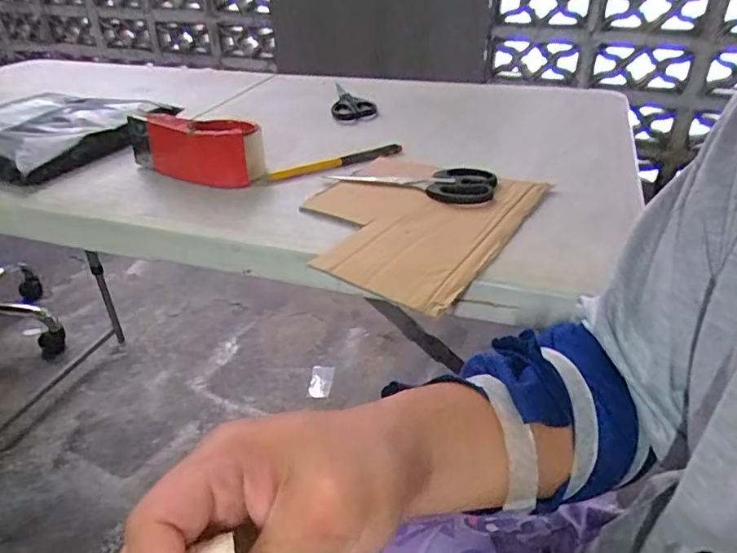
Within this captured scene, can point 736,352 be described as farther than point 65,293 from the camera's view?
No

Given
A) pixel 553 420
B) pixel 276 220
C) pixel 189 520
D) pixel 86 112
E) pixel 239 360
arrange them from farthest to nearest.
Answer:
1. pixel 239 360
2. pixel 86 112
3. pixel 276 220
4. pixel 553 420
5. pixel 189 520

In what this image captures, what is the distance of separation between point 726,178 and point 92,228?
525 millimetres

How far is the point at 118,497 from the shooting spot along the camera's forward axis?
1.176 metres

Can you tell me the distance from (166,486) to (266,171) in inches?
18.10

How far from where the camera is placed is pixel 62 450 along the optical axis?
4.221 ft

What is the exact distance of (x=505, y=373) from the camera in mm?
303

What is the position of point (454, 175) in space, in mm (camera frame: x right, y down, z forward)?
(89, -104, 557)

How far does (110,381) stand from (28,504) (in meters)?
0.392

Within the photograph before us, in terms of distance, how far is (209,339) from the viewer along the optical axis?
1.652m

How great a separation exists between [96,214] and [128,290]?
132.2 centimetres

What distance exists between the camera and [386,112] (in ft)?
2.703

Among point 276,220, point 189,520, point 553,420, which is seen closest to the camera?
point 189,520

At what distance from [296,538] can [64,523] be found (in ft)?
3.920

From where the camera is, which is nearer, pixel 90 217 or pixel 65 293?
pixel 90 217

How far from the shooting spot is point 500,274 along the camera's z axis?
420mm

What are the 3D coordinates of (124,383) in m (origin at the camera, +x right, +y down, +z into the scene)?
(-0.679, 0.298, 1.496)

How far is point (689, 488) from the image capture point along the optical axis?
0.843ft

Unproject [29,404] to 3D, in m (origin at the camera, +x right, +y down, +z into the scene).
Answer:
(-0.889, 0.337, 1.413)

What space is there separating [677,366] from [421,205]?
0.931 feet

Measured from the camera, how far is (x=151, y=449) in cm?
128.8

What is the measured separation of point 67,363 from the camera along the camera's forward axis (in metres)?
1.564

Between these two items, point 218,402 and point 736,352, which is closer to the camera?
point 736,352
